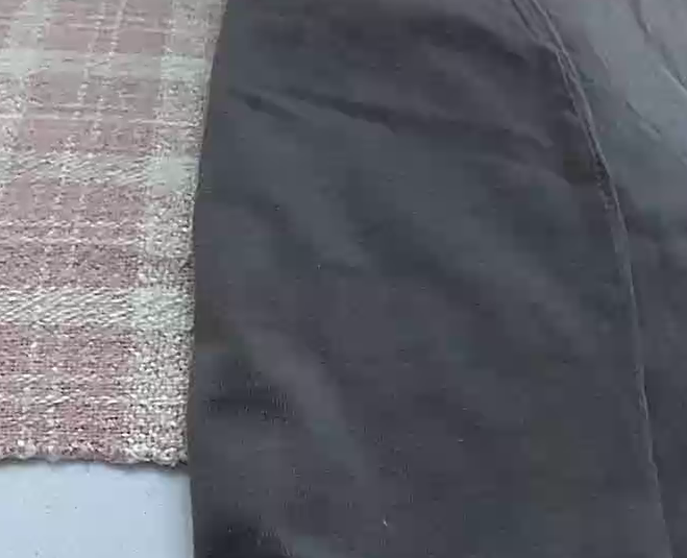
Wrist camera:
Looking through the camera, point (x=566, y=90) is about 204 mm away.
The distance of point (x=104, y=364) from point (x=368, y=506) is about 62 mm.
The z-distance from the camera to point (x=304, y=415) is 128 mm.
